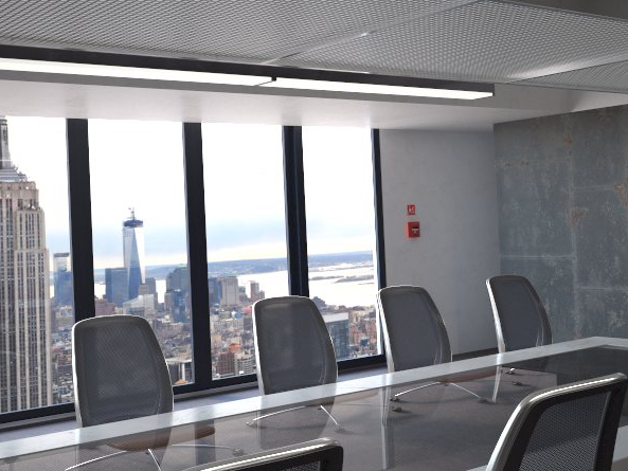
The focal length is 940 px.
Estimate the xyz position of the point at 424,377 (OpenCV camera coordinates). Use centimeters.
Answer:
(57, 73, 487)

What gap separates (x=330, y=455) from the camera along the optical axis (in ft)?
5.94

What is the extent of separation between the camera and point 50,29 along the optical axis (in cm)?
337

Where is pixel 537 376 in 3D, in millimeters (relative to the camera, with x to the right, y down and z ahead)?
(1127, 709, 4771)

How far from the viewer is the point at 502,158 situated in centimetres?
989

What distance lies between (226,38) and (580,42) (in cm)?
160

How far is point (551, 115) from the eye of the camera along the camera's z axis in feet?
30.7

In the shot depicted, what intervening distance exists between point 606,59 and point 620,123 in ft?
14.3

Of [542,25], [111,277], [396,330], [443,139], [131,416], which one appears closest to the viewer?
[542,25]

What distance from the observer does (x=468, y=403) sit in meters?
4.15

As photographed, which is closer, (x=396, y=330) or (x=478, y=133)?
(x=396, y=330)

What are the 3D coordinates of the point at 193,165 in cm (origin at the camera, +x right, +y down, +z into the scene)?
(-114, -66, 881)

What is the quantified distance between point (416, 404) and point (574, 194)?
5.55 meters

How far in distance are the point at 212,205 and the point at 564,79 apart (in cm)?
442

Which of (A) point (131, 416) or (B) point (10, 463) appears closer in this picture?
(B) point (10, 463)

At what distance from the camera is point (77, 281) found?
8.10 m

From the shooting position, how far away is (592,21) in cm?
368

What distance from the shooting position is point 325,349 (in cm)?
523

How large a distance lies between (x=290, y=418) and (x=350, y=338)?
232 inches

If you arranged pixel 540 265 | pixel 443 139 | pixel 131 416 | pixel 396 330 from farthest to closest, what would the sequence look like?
pixel 443 139, pixel 540 265, pixel 396 330, pixel 131 416

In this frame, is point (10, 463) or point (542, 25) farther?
point (542, 25)

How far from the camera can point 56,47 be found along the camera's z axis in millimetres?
3598

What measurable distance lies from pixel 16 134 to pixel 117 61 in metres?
3.06
